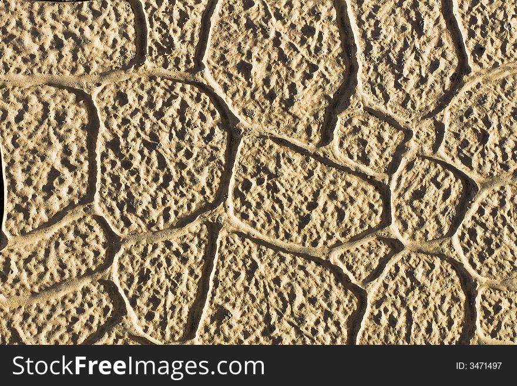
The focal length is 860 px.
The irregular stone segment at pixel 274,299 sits 1.21 m from the camera.
